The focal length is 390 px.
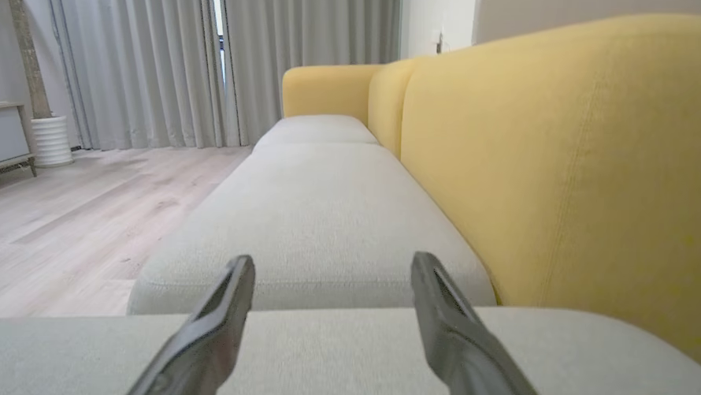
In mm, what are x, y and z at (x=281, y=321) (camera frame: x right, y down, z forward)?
(-71, 128, 387)

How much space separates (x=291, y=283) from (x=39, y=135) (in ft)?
9.95

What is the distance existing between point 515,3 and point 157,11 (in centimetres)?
296.3

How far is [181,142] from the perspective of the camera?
3.52 meters

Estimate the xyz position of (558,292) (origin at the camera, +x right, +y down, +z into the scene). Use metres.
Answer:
(0.280, 0.129, 0.529)

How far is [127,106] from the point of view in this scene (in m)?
3.39

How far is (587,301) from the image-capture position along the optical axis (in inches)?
20.48

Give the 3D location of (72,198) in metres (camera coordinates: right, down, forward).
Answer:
(-1.517, 0.000, 2.028)

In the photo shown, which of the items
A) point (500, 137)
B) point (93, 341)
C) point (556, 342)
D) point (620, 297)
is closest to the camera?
point (93, 341)

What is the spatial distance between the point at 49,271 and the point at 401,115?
1392 millimetres

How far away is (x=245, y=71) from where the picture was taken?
3.40 meters

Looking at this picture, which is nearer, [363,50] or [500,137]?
[500,137]

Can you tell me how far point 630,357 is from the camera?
36.2 cm

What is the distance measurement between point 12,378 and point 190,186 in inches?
82.00

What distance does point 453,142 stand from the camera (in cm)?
87.6

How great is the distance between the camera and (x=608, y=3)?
2.909 ft

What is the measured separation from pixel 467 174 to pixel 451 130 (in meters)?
0.15

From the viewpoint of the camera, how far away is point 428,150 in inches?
43.87

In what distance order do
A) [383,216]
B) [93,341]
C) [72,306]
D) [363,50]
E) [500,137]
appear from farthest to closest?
[363,50], [72,306], [383,216], [500,137], [93,341]

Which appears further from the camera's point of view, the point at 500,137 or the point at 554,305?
the point at 500,137

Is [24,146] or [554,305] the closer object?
[554,305]

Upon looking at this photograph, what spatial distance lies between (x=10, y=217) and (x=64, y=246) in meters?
0.62

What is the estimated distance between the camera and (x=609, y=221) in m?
0.49
